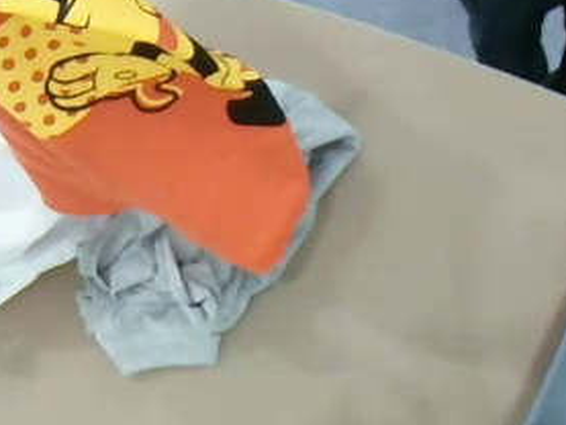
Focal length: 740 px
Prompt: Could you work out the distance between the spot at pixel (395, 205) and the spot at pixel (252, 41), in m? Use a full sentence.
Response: The vector from the spot at pixel (395, 205) to the spot at pixel (252, 41) has a length of 0.20 m.

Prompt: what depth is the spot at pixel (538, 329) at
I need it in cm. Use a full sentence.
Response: Looking through the camera, the spot at pixel (538, 329) is about 54 cm away.

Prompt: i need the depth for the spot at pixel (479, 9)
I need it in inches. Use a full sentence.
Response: The distance between the lens and the spot at pixel (479, 9) is 36 in.

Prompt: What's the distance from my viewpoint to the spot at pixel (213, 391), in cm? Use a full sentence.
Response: In this image, the depth of the spot at pixel (213, 391) is roughly 58 cm.

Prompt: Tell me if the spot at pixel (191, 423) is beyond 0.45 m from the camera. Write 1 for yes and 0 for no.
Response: 1

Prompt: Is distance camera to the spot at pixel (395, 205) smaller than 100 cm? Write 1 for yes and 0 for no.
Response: 1

